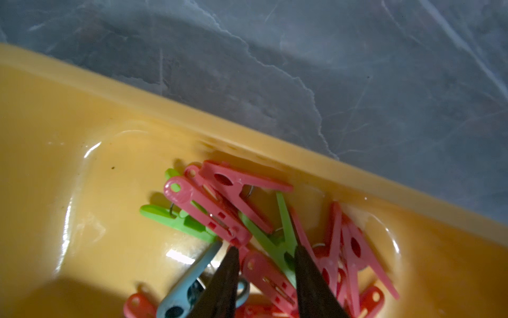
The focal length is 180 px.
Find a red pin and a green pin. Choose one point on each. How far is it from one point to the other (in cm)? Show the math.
Red pin: at (269, 278), depth ≈ 10.1 cm
Green pin: at (283, 247), depth ≈ 10.3 cm
Offset in the image plane ≈ 1.8 cm
Depth offset = 10.3 - 10.1 = 0.2 cm
Straight-line distance = √(offset in the image plane² + depth offset²) = √(1.8² + 0.2²) = 1.8 cm
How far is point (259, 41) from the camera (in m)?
0.11
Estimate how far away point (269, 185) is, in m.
0.11
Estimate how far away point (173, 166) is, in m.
0.11
